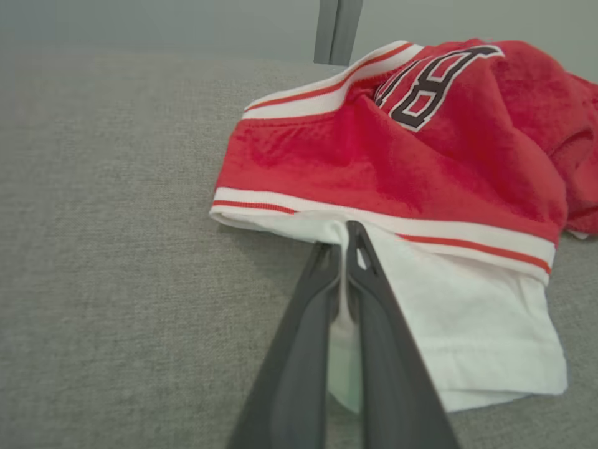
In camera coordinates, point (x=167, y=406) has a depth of 0.109 meters.
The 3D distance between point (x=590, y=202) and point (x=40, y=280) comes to 0.272 meters.
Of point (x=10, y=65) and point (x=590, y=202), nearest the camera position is point (x=590, y=202).
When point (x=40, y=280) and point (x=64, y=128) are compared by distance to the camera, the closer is point (x=40, y=280).
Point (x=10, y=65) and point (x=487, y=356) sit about 0.367 meters from each other.
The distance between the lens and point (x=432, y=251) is 0.128 meters.
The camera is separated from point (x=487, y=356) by 0.107 meters.
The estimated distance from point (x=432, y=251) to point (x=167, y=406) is 0.117 meters.
